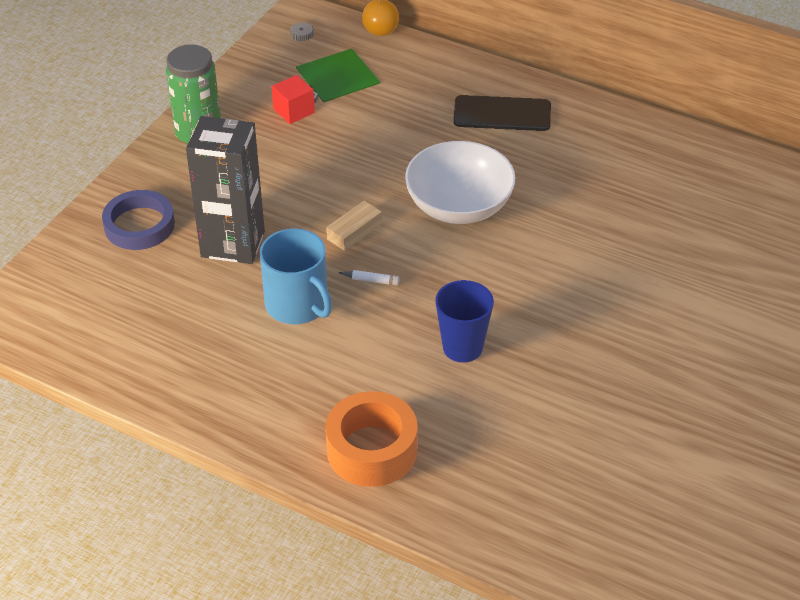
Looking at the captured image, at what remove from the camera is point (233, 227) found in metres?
2.110

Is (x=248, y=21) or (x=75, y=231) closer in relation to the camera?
(x=75, y=231)

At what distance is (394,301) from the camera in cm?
210.4

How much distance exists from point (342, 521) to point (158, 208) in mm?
615

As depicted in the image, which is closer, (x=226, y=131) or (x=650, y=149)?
(x=226, y=131)

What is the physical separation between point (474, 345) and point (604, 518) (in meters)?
0.294

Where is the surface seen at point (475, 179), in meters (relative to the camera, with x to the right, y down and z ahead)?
(0.111, -0.178, 2.264)

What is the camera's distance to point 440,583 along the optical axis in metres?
2.582

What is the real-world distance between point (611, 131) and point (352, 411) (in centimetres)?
70.6

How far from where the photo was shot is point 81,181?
3294 mm

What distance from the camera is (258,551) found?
262.8 centimetres

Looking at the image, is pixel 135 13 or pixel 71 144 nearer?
pixel 71 144

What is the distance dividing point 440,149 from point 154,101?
1391 mm

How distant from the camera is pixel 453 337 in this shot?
1.985 meters

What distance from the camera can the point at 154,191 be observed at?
226.3 cm

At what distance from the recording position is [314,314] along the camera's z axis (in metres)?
2.074

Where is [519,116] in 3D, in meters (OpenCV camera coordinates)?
(0.184, -0.283, 2.367)
